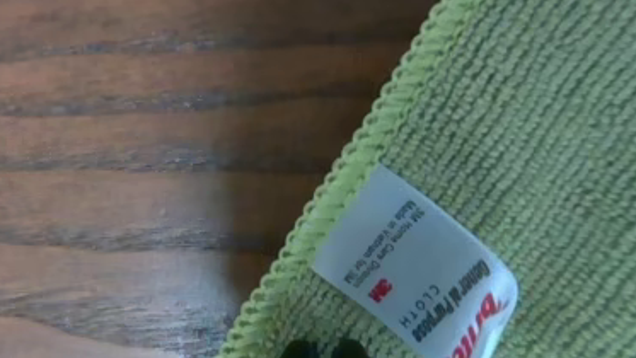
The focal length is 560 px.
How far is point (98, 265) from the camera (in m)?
0.102
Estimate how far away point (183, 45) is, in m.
0.093
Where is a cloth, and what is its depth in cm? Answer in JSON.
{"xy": [616, 111], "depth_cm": 8.3}
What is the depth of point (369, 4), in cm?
8.7
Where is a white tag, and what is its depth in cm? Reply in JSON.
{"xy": [401, 256], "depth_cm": 8.9}
